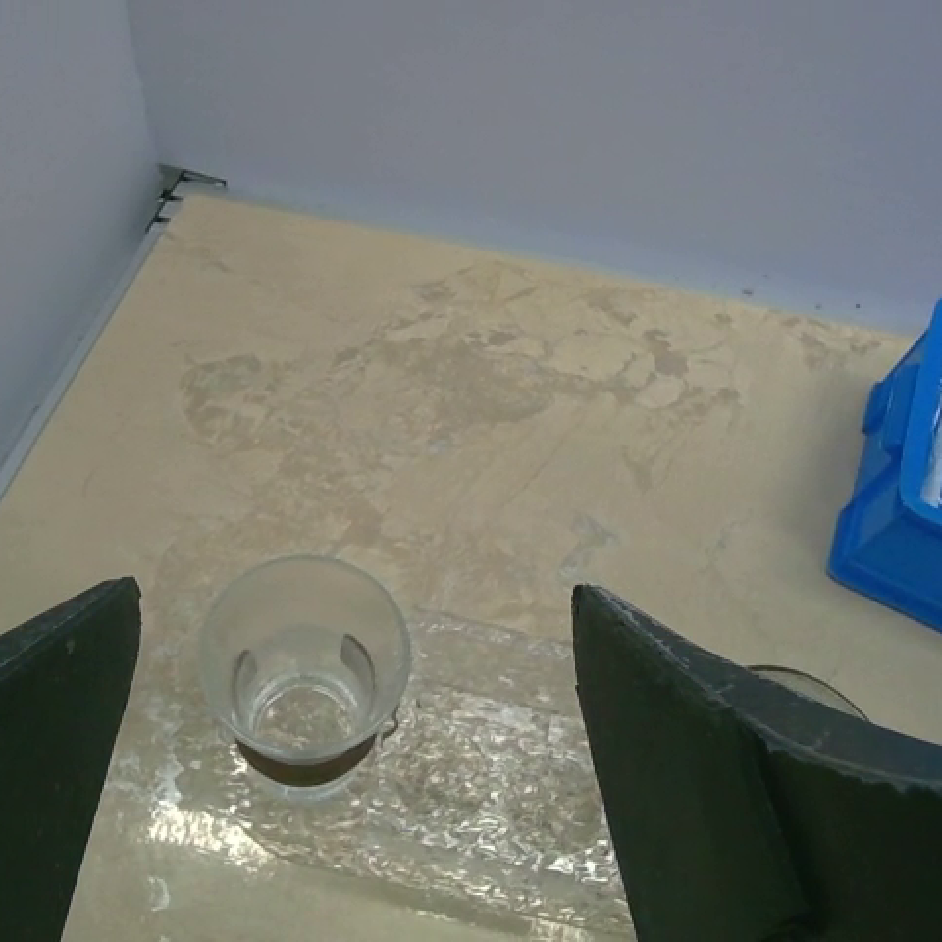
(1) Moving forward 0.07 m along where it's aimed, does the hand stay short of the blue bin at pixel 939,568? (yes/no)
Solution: yes
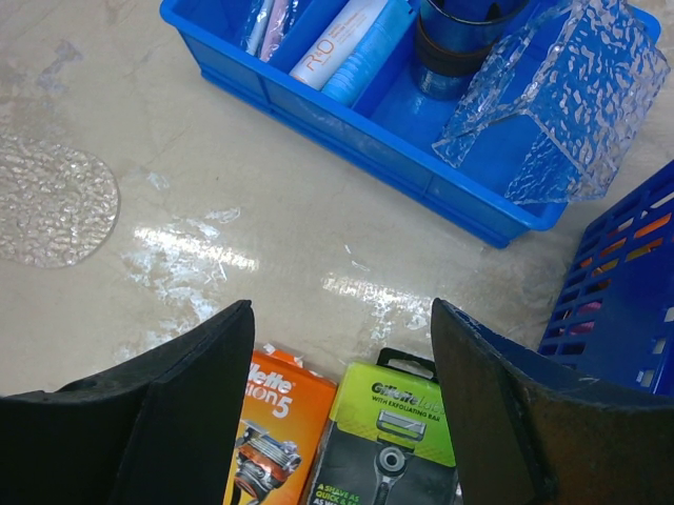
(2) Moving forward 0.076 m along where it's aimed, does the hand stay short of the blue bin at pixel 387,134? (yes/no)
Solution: yes
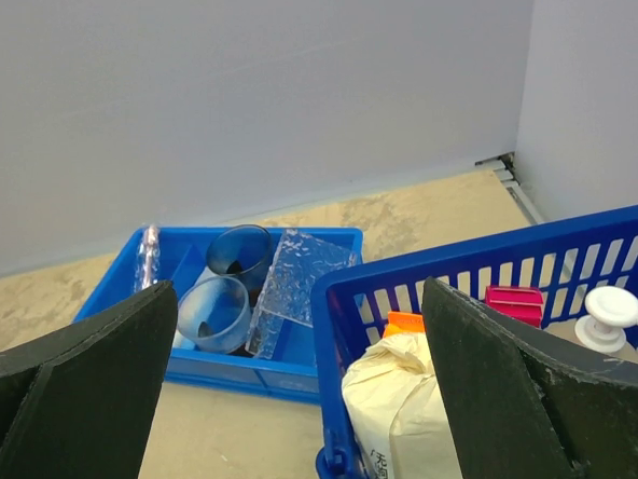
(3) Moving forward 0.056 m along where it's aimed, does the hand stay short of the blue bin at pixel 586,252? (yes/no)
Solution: yes
